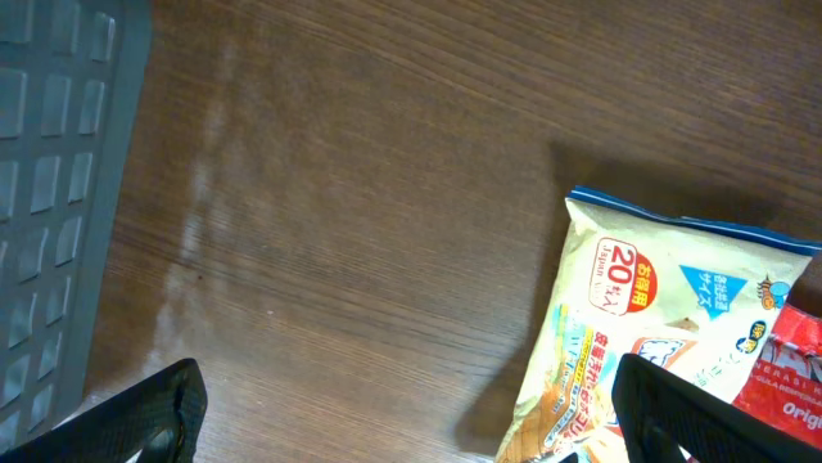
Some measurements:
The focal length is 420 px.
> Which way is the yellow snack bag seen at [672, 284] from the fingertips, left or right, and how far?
Right: 13.5 cm.
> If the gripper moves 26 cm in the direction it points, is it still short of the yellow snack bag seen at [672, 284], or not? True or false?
False.
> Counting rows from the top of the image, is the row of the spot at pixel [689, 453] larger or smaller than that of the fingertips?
Larger.
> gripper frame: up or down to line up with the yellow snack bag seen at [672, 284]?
Down.
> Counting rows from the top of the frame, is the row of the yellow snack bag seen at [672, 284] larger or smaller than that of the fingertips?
Smaller.
